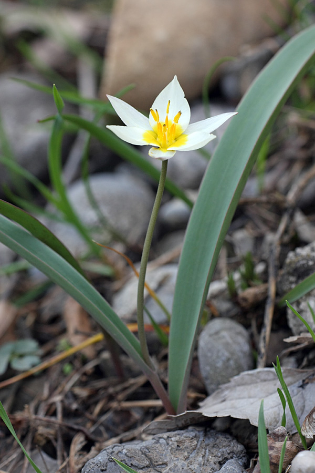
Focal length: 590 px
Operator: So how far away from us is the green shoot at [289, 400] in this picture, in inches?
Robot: ~6.4 in
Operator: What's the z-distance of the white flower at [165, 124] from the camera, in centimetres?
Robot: ~16.2 cm
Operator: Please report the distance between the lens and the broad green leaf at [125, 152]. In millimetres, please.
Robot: ~226 mm
